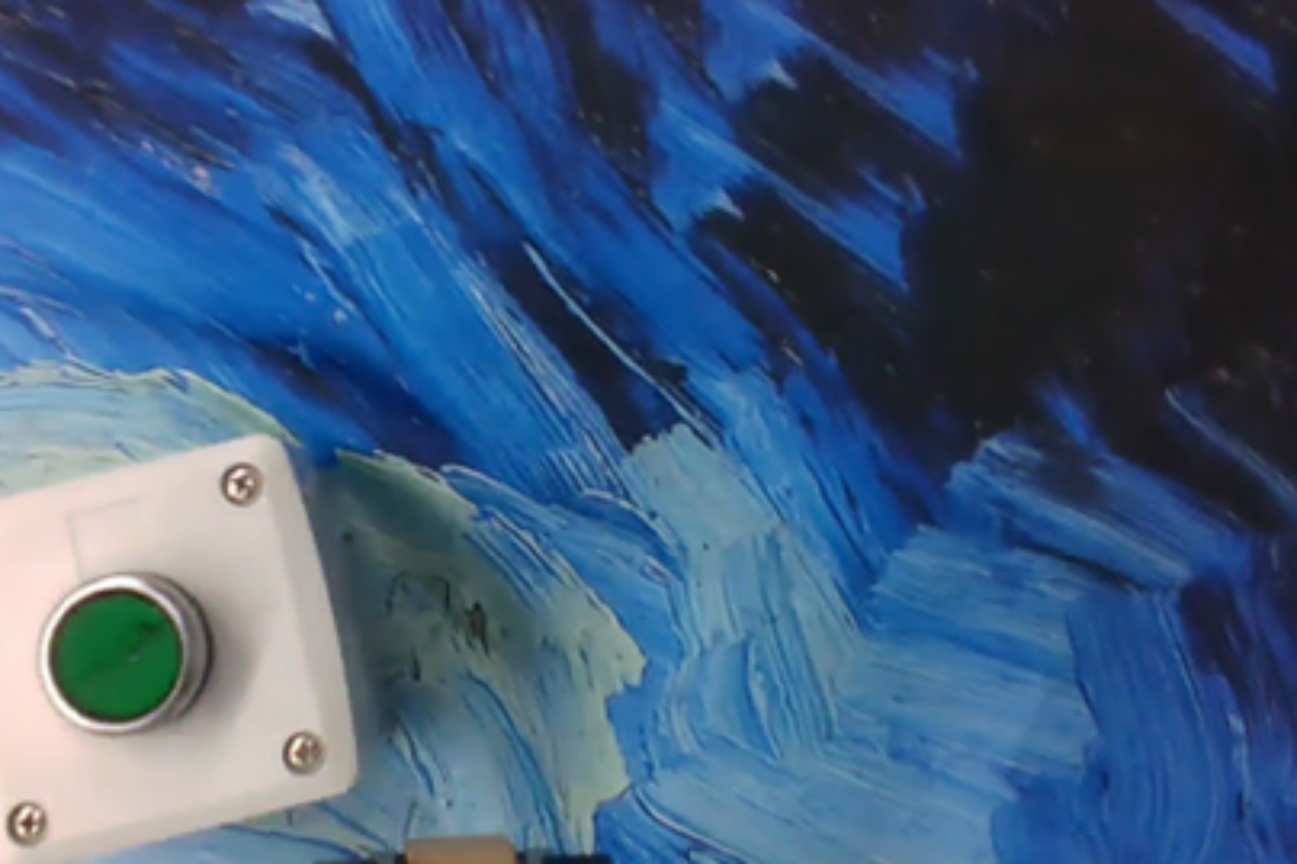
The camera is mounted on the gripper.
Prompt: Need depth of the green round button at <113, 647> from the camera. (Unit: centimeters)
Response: 24.9

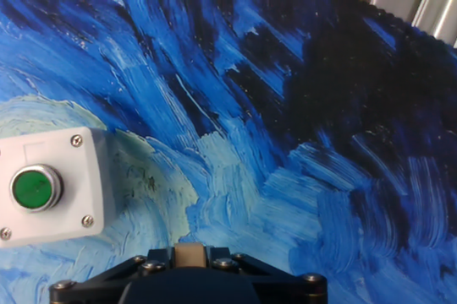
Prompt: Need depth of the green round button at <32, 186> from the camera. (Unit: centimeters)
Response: 22.4

